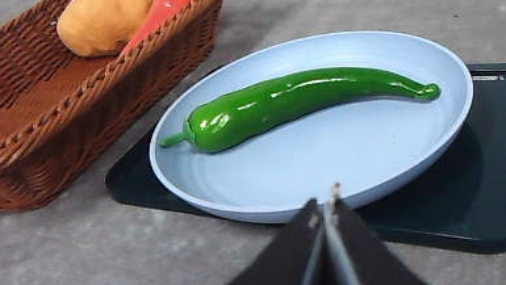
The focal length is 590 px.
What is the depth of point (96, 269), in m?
0.326
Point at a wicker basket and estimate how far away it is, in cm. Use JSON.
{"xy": [3, 121], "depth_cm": 48.6}
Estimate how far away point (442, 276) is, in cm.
27.3
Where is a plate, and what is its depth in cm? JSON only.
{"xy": [371, 146], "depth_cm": 35.7}
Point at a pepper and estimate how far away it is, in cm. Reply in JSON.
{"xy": [251, 110], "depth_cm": 37.7}
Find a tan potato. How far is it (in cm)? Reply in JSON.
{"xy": [101, 16], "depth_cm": 50.9}
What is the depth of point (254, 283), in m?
0.091
